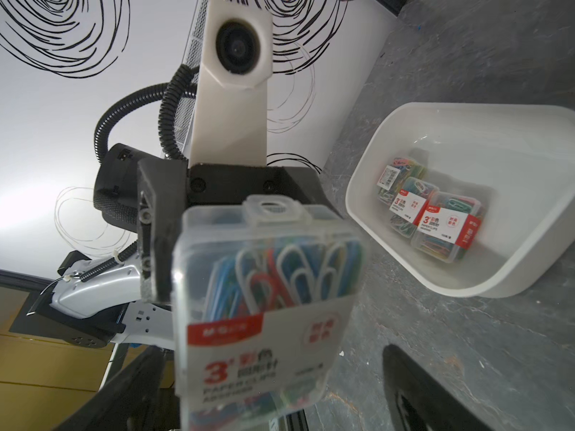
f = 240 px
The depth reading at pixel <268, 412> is 73 mm.
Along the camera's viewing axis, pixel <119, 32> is 507 mm out.
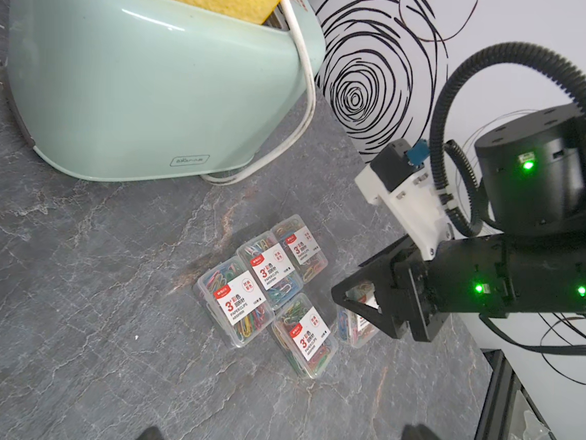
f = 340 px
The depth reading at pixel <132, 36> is 203 mm.
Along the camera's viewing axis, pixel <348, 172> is 580 mm out.
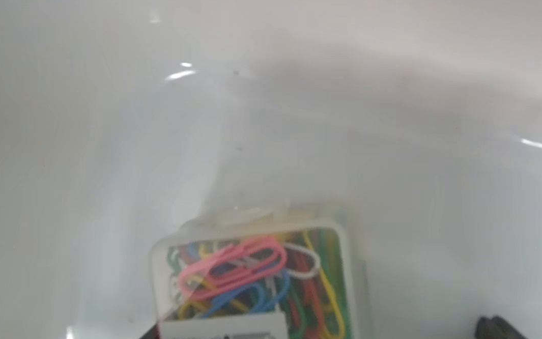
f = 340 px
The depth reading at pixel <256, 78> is 97 mm.
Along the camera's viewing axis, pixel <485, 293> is 90 mm out.
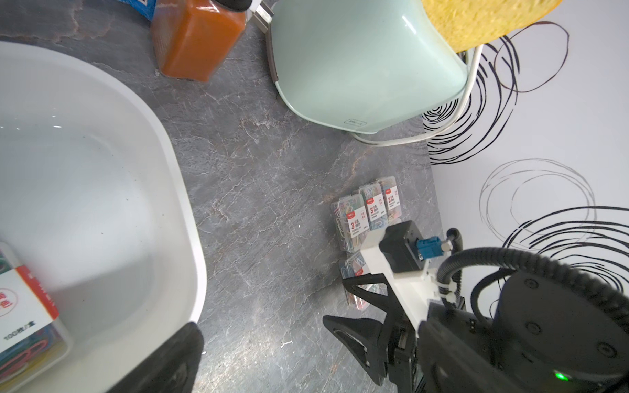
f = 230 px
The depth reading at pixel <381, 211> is 373 mm.
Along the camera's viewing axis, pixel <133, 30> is 187 mm out.
